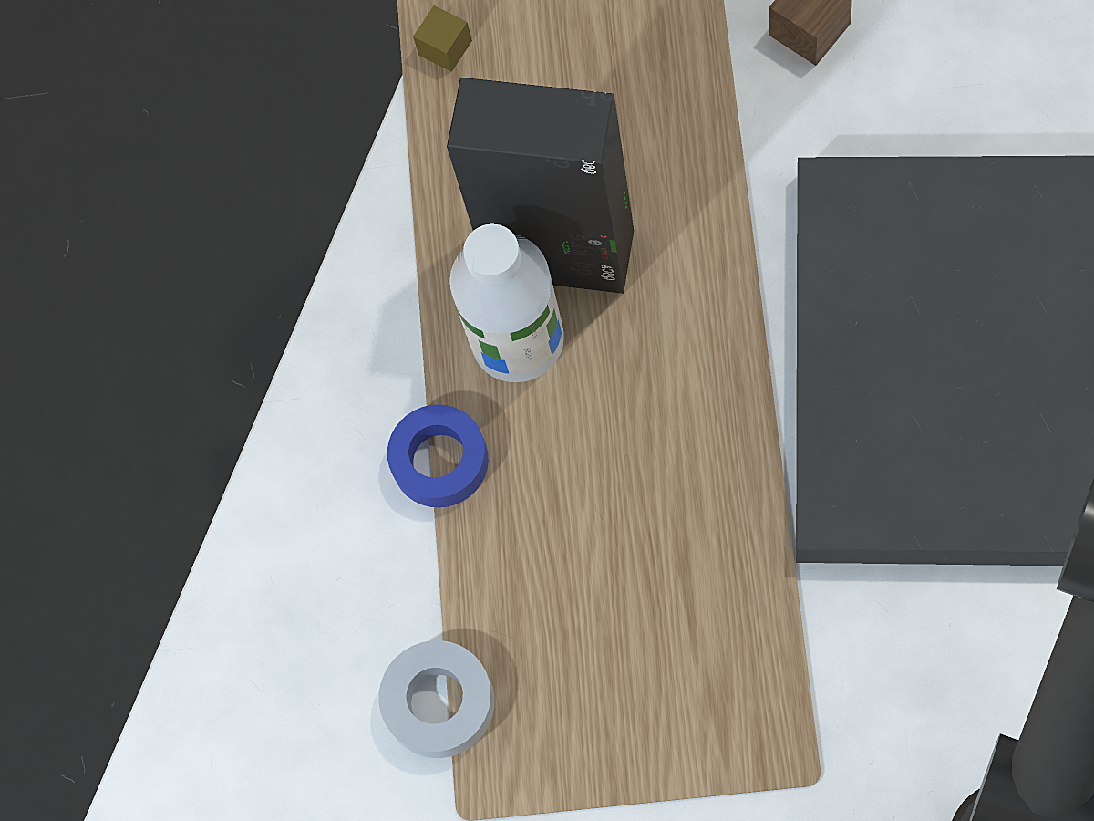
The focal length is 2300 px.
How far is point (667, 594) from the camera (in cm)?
131.0
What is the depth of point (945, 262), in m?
1.333
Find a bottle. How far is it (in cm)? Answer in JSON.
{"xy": [507, 304], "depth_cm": 126.3}
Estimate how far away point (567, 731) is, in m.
1.289
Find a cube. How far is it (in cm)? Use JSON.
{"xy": [442, 38], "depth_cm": 141.2}
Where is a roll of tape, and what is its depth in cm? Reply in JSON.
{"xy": [426, 429], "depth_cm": 133.9}
